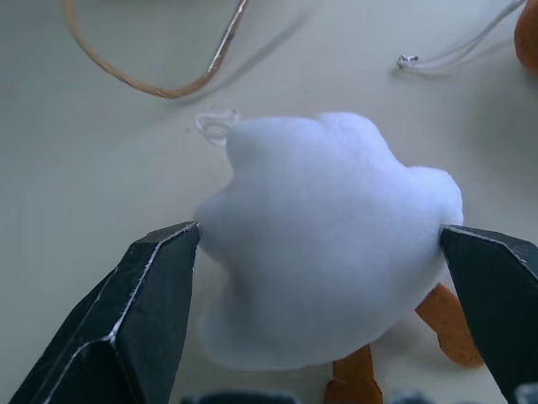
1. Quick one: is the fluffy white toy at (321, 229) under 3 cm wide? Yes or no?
No
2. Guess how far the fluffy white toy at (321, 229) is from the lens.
3.5 in
